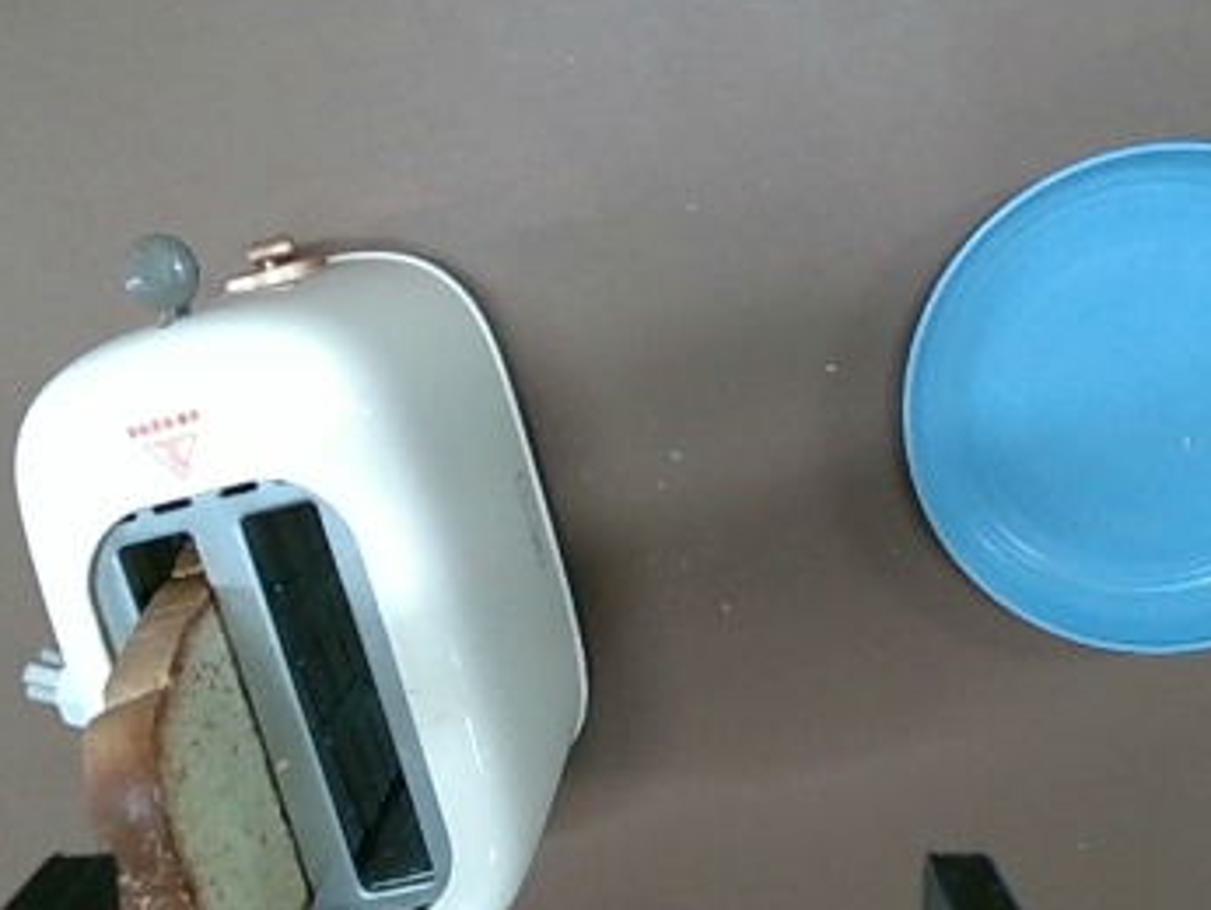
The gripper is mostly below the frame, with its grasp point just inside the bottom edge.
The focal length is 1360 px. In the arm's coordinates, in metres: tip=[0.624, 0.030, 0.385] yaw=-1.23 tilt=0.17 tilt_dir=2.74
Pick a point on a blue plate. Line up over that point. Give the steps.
Blue plate: pixel (1174, 372)
Where the gripper would land: (698, 317)
Gap right in the image: about 0.187 m
Gap up in the image: about -0.022 m
Image right, in the arm's axes = (cos(yaw), sin(yaw)) = (cos(-1.23), sin(-1.23)) = (0.334, -0.942)
Image up, in the arm's axes = (-sin(yaw), cos(yaw)) = (0.942, 0.334)
Move = gap right * image right + gap up * image up = 0.187 * (0.334, -0.942) + (-0.022) * (0.942, 0.334) = (0.042, -0.184) m
New position = tip + move = (0.624, 0.030) + (0.042, -0.184) = (0.666, -0.154) m
Distance to move = sqrt(0.042^2 + (-0.184)^2) = 0.189 m
Already lined up (within 0.02 m)? 0.189 >= 0.02, so no
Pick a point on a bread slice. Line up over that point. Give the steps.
Bread slice: pixel (187, 806)
Where the gripper would land: (698, 317)
Gap right in the image: about -0.128 m
Gap up in the image: about -0.095 m
Image right, in the arm's axes = (cos(yaw), sin(yaw)) = (cos(-1.23), sin(-1.23)) = (0.334, -0.942)
Image up, in the arm's axes = (-sin(yaw), cos(yaw)) = (0.942, 0.334)
Move = gap right * image right + gap up * image up = -0.128 * (0.334, -0.942) + (-0.095) * (0.942, 0.334) = (-0.132, 0.089) m
New position = tip + move = (0.624, 0.030) + (-0.132, 0.089) = (0.492, 0.119) m
Distance to move = sqrt((-0.132)^2 + 0.089^2) = 0.159 m
Already lined up (within 0.02 m)? 0.159 >= 0.02, so no
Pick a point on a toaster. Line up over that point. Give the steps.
Toaster: pixel (316, 425)
Where the gripper would land: (698, 317)
Gap right in the image: about -0.105 m
Gap up in the image: about -0.004 m
Image right, in the arm's axes = (cos(yaw), sin(yaw)) = (cos(-1.23), sin(-1.23)) = (0.334, -0.942)
Image up, in the arm's axes = (-sin(yaw), cos(yaw)) = (0.942, 0.334)
Move = gap right * image right + gap up * image up = -0.105 * (0.334, -0.942) + (-0.004) * (0.942, 0.334) = (-0.039, 0.098) m
New position = tip + move = (0.624, 0.030) + (-0.039, 0.098) = (0.585, 0.128) m
Distance to move = sqrt((-0.039)^2 + 0.098^2) = 0.105 m
Already lined up (within 0.02 m)? 0.105 >= 0.02, so no
